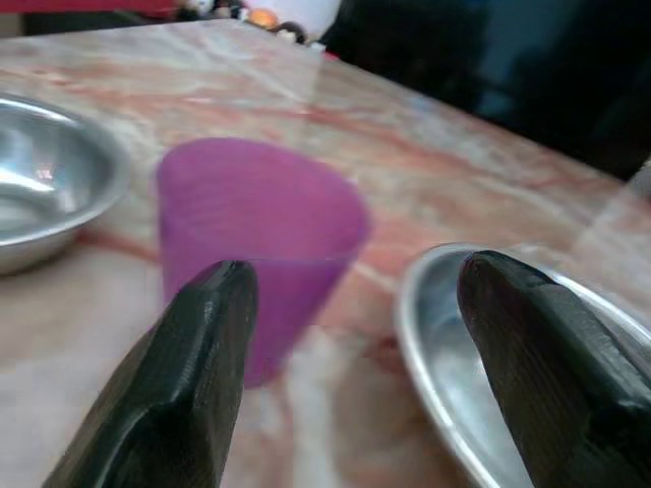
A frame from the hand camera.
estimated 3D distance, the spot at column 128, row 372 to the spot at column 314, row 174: 12 cm.
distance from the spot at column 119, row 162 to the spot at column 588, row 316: 20 cm.
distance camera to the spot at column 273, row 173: 16 cm.
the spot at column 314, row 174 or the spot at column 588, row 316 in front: The spot at column 588, row 316.
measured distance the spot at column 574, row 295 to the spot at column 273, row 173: 12 cm.
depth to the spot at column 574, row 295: 7 cm.
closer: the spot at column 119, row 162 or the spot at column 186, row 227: The spot at column 186, row 227.
